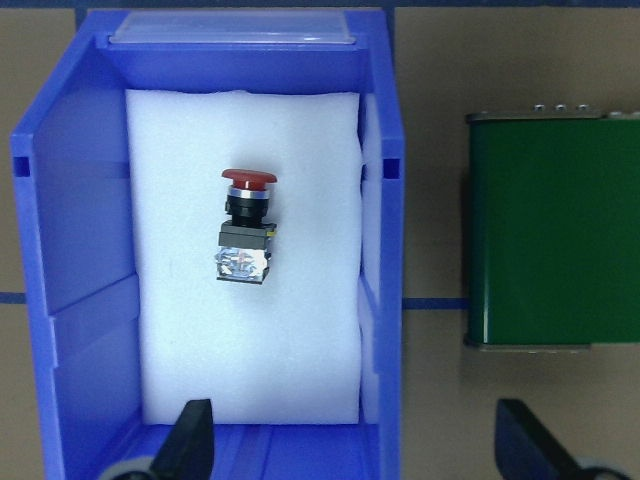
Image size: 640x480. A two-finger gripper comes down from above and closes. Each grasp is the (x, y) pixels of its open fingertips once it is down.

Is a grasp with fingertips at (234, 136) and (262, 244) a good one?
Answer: No

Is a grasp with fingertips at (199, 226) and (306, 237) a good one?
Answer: Yes

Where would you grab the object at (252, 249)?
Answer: [[212, 222], [293, 229]]

